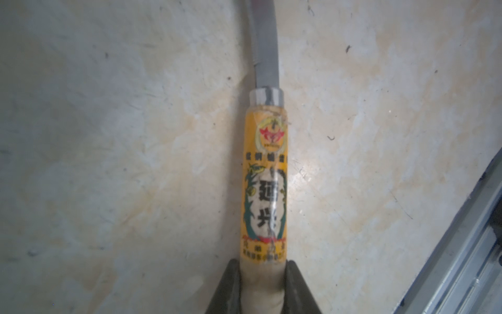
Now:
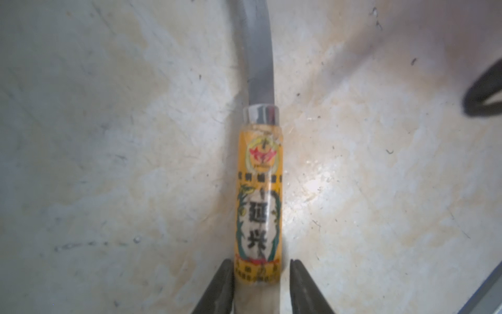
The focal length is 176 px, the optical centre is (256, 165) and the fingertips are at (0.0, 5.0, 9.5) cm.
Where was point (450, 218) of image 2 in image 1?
[394, 201]
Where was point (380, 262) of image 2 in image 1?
[330, 250]
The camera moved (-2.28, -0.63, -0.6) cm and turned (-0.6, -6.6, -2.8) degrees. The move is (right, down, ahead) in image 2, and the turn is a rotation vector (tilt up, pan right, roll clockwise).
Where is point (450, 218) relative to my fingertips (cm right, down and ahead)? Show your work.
Same point in image 1: (394, 201)
Lens distortion: small, but non-square pixels can throw off triangulation
Depth by eye: about 12.4 cm
Right of the camera: about 13.8 cm
Down from the camera: about 3.5 cm
From the fingertips = (right, down, depth) - fingertips = (13.8, 3.5, 12.4) - (0.0, 5.0, 9.5) = (13.8, -1.5, 2.9) cm
Would closing now pinch that exact spot? no
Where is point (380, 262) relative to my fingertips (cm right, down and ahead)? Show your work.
Same point in image 1: (330, 250)
Lens distortion: small
Corrected for the turn = (330, 250) rotated by (0.6, 6.6, 2.8) degrees = (350, 257)
Shift in x = 350 - 380 = -30 px
Pixels from centre = 350 - 256 = 94 px
Depth = (focal length * move right - pixels from centre * move ahead) / shift = (176 * (-2.28) - 94 * (-0.6)) / (-30) = (-401.28 - (-56.4)) / (-30) = -344.88 / (-30) = 11.5 cm
Right of the camera: about 8.1 cm
Down from the camera: about 5.9 cm
From the fingertips = (right, down, depth) - fingertips = (8.1, 5.9, 11.5) - (0.0, 5.0, 9.5) = (8.1, 0.9, 2.0) cm
Would closing now pinch that exact spot? no
